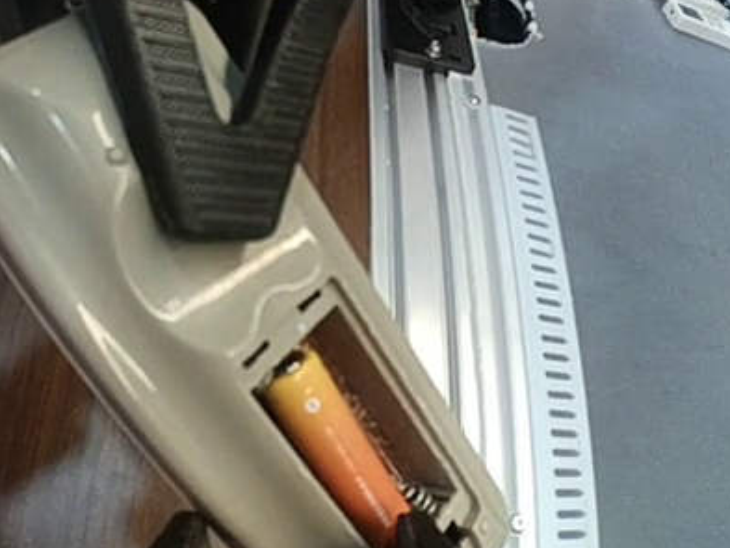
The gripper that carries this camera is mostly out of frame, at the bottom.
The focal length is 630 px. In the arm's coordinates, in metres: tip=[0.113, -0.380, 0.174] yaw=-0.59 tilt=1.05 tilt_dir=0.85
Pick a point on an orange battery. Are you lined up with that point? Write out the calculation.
Orange battery: pixel (305, 402)
Going straight down, the gripper lands at: (301, 539)
Error right in the picture ~ -0.003 m
Error up in the picture ~ 0.019 m
Picture right, in the arm's axes = (cos(yaw), sin(yaw)) = (cos(-0.59), sin(-0.59)) = (0.831, -0.556)
Picture up, in the arm's axes = (-sin(yaw), cos(yaw)) = (0.556, 0.831)
Move = error right * picture right + error up * picture up = -0.003 * (0.831, -0.556) + 0.019 * (0.556, 0.831) = (0.008, 0.017) m
Target = tip + move = (0.113, -0.380) + (0.008, 0.017) = (0.121, -0.363) m
Distance to move = sqrt(0.008**2 + 0.017**2) = 0.019 m
Lined up (within 0.02 m)? 0.019 < 0.02, so yes
